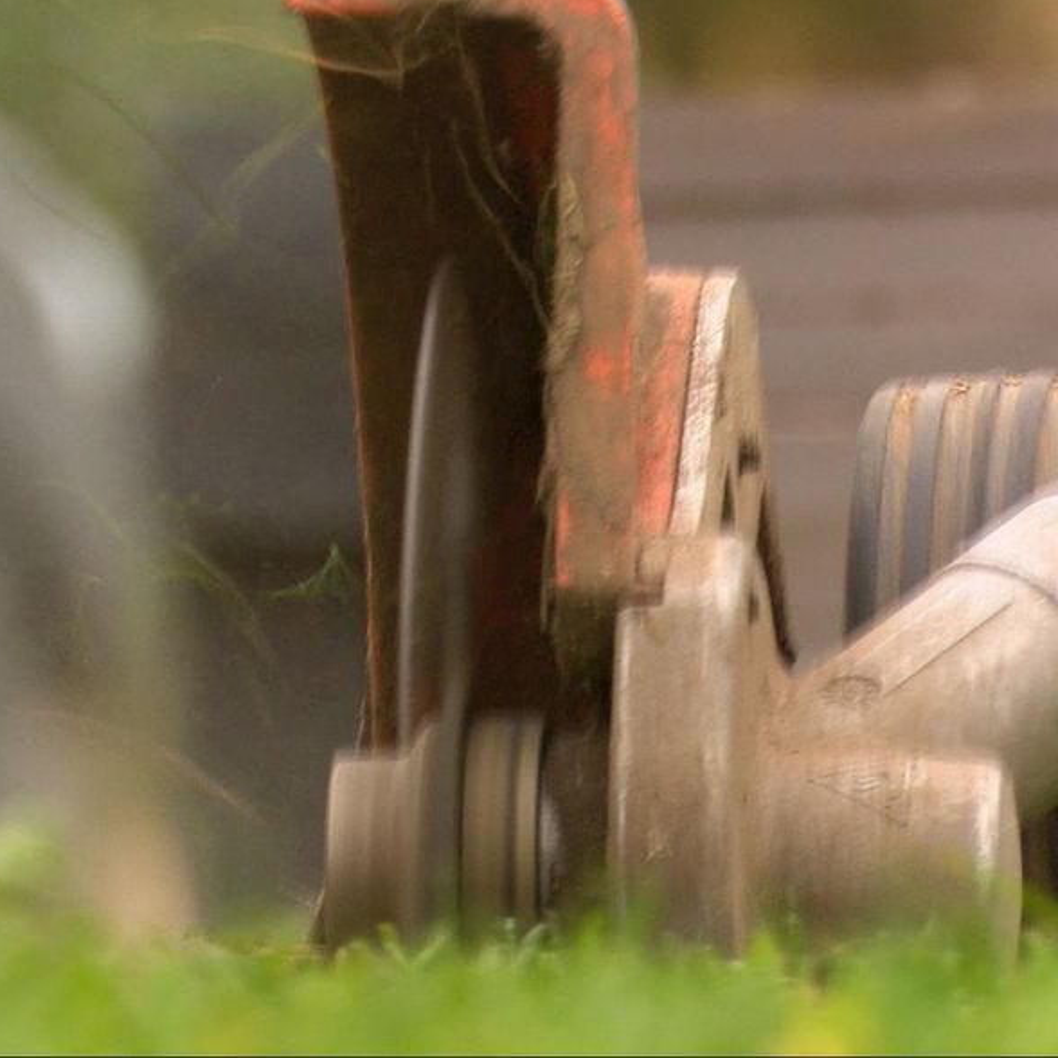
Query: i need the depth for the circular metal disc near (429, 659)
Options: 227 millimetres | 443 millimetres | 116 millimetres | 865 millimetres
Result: 865 millimetres
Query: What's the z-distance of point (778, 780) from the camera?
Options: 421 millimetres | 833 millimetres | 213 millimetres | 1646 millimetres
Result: 833 millimetres
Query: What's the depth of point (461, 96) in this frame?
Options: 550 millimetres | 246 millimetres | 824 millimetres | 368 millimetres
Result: 824 millimetres
